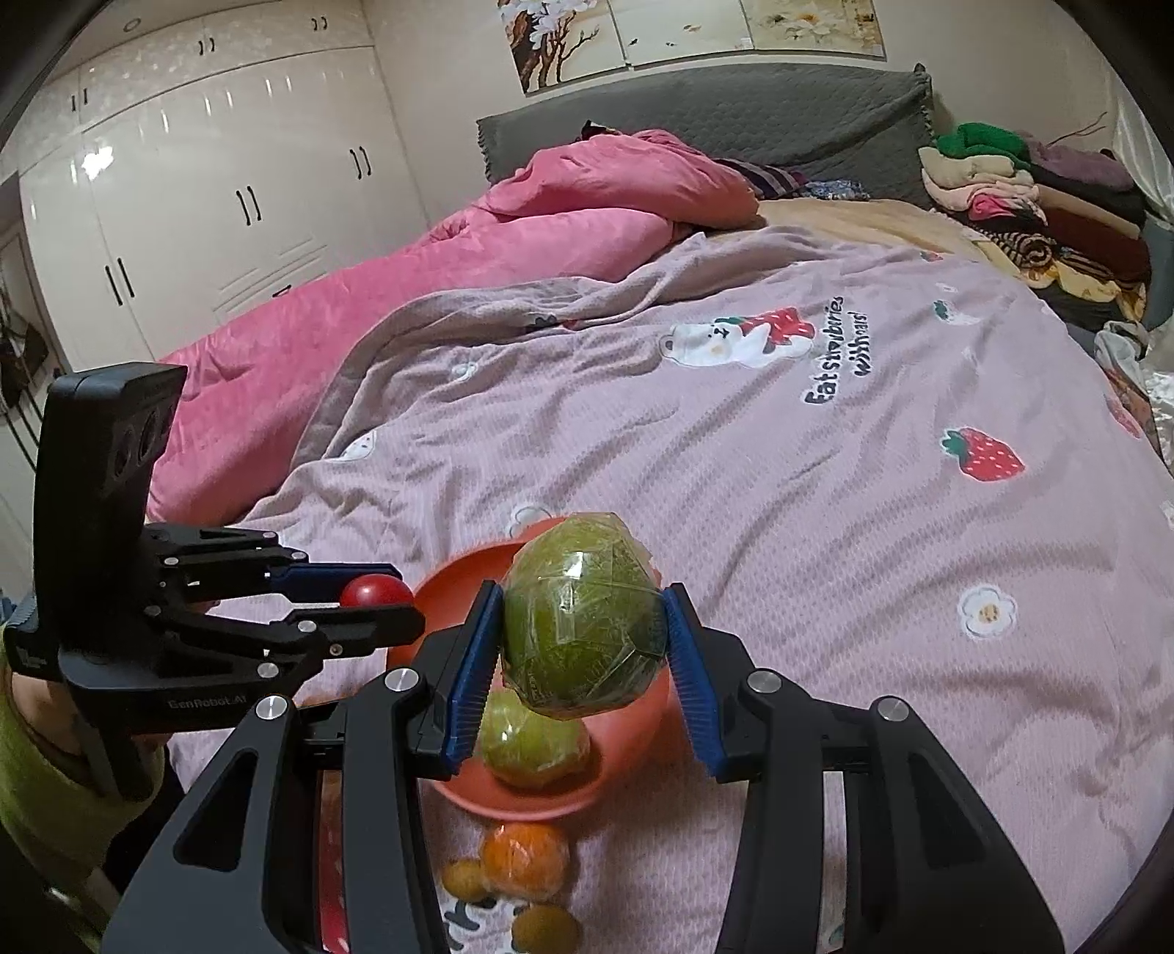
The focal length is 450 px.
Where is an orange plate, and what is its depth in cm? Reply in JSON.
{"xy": [621, 737], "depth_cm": 16.8}
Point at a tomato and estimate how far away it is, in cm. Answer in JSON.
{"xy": [365, 591], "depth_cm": 16.6}
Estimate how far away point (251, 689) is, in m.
0.092
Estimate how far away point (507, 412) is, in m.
0.360
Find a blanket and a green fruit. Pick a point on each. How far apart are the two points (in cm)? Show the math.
Blanket: pixel (878, 465), depth ≈ 24.3 cm
Green fruit: pixel (585, 641), depth ≈ 9.4 cm
Difference across the image ≈ 19.4 cm
Depth difference = 24.3 − 9.4 = 14.9 cm
Distance = √(difference across the image² + depth difference²) = √(19.4² + 14.9²) = 24.5 cm
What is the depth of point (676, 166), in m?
0.752
